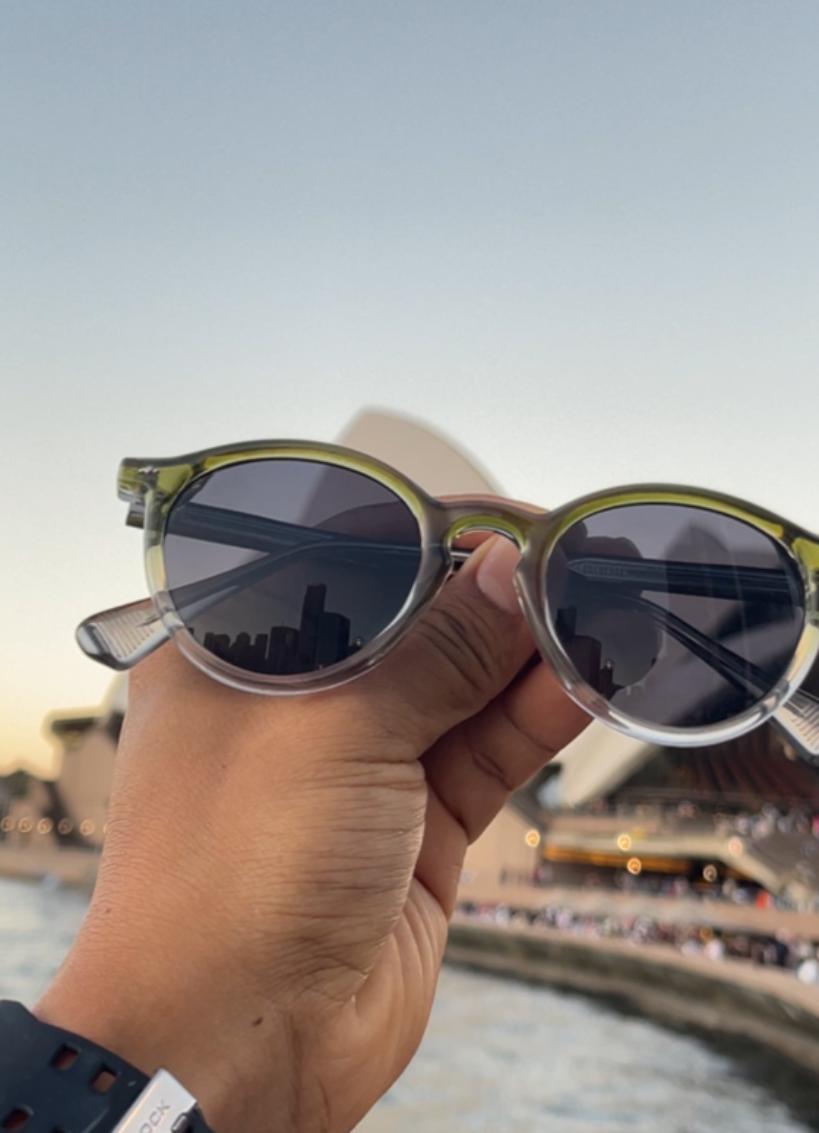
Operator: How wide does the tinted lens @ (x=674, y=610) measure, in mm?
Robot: 50
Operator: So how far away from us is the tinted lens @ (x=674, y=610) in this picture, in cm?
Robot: 28.6
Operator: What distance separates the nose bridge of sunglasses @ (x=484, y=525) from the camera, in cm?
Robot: 28.4
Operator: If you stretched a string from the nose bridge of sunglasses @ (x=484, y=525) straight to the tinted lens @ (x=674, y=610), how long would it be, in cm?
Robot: 4.0
